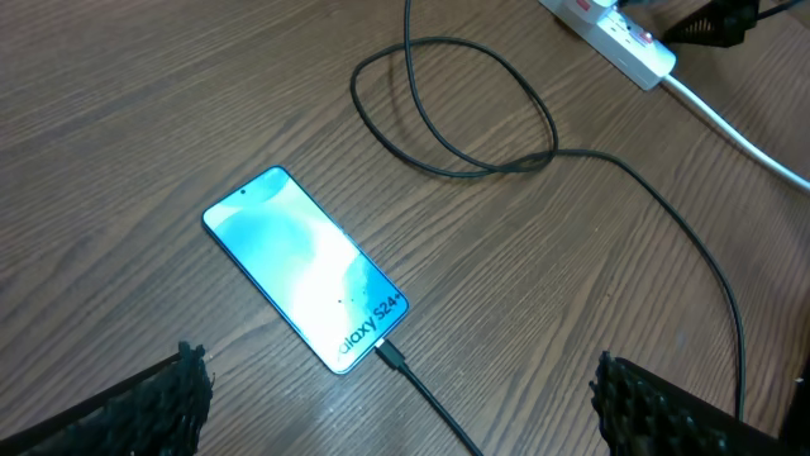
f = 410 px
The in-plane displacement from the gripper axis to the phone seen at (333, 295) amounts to 0.053 m left and 0.104 m down.
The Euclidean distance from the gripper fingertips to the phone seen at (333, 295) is 0.213 m.
